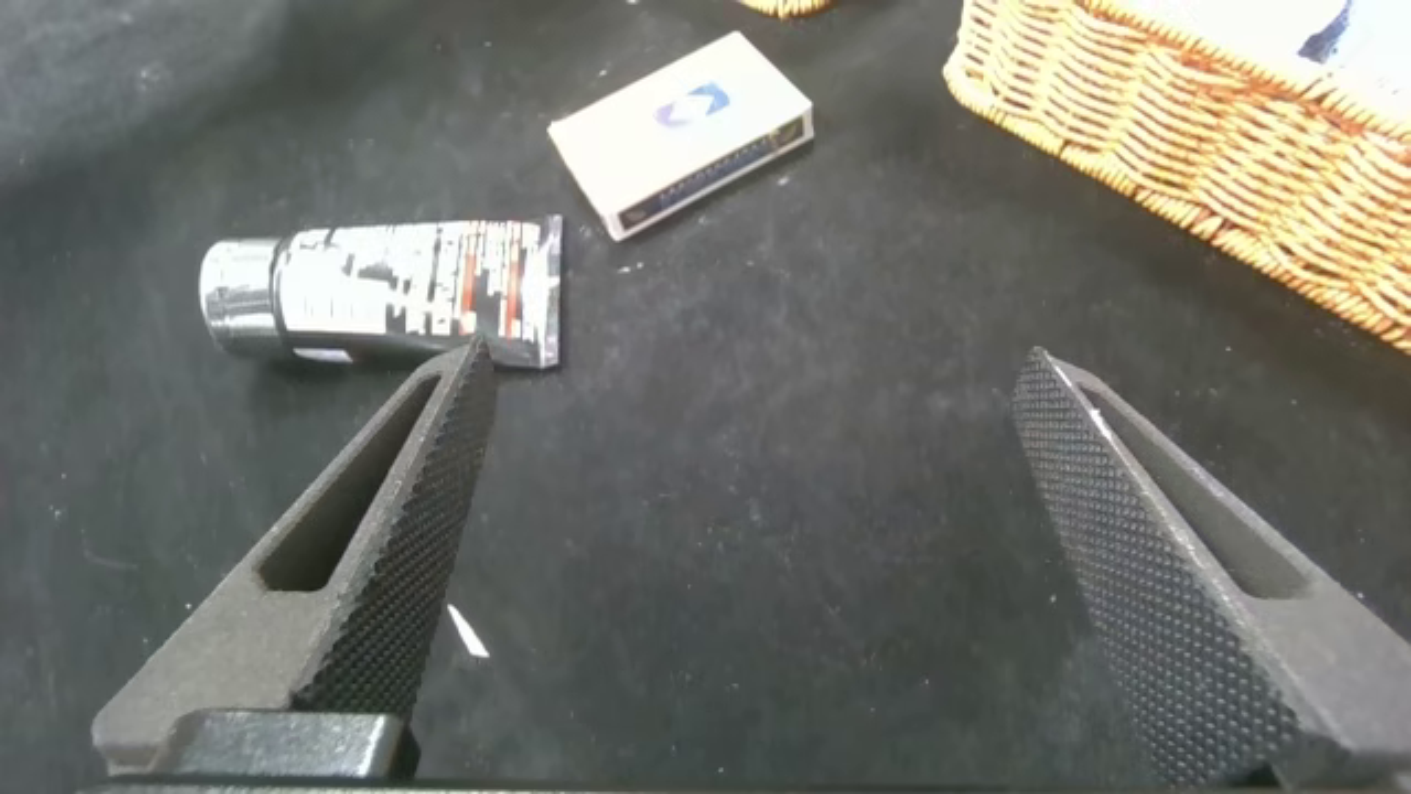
Question: What is the distance between the camera and the box? Tell me briefly.
Answer: Somewhere near 29.4 centimeters.

Question: Along whichever side is longest, how long is the box? Tell me briefly.
Answer: It comes to about 9.6 centimeters.

